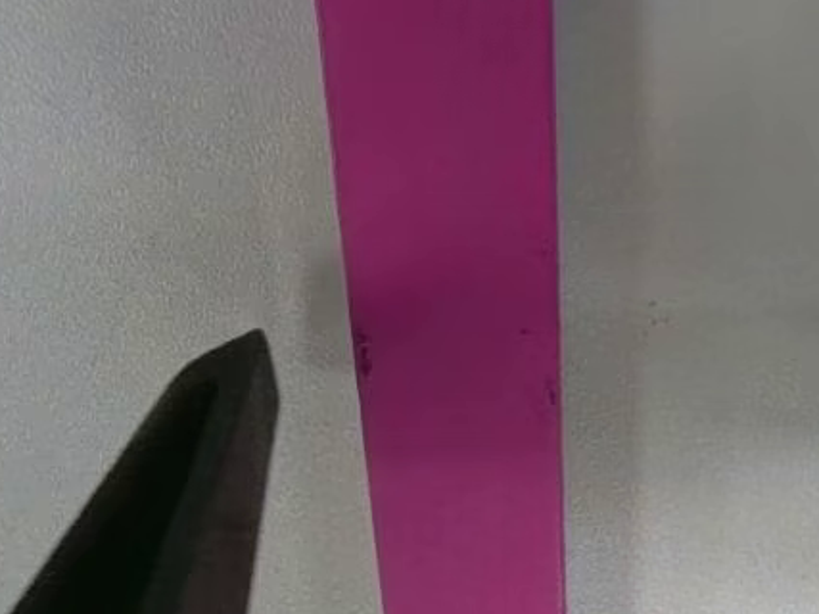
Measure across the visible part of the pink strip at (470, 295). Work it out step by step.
Actual span ~ 2.0 cm
Opposite edges: (347, 298), (558, 293)
Apparent span = sqrt((558 - 347)**2 + (298 - 293)**2) = 211 px
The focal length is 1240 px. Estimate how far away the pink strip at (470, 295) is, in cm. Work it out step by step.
Depth = focal length * actual span / apparent span = 1240 * 2.0 / 211 = 11.8 cm
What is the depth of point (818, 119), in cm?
11.7
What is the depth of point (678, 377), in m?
0.131
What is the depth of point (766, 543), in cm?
14.1
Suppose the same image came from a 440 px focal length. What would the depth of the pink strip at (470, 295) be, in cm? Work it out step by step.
Depth = focal length * actual span / apparent span = 440 * 2.0 / 211 = 4.2 cm
